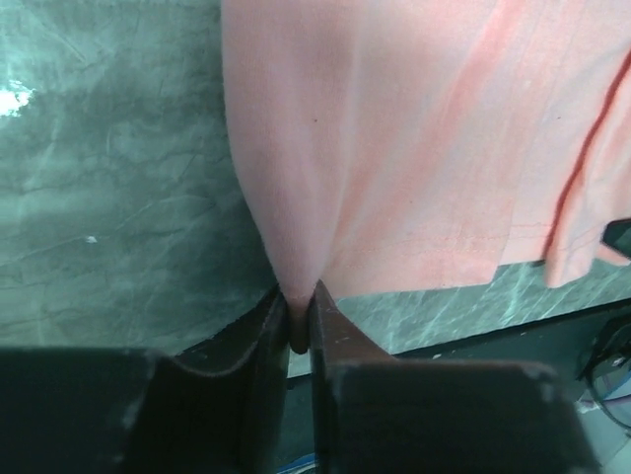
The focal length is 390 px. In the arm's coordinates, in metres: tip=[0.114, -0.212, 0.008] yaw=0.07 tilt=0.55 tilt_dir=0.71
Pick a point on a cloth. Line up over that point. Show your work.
Cloth: pixel (424, 143)
Where the gripper would land: (298, 285)
Offset right in the picture ≈ 0.050 m
Offset up in the picture ≈ 0.050 m
Picture right, in the arm's axes = (cos(yaw), sin(yaw)) = (cos(0.07), sin(0.07)) = (0.998, 0.070)
Picture up, in the arm's axes = (-sin(yaw), cos(yaw)) = (-0.070, 0.998)
Move = offset right * picture right + offset up * picture up = 0.050 * (0.998, 0.070) + 0.050 * (-0.070, 0.998) = (0.046, 0.053) m
Goal = tip + move = (0.114, -0.212) + (0.046, 0.053) = (0.160, -0.159) m
Length of the move = sqrt(0.046^2 + 0.053^2) = 0.070 m
Lined up before the move (within 0.02 m)? 0.070 >= 0.02, so no
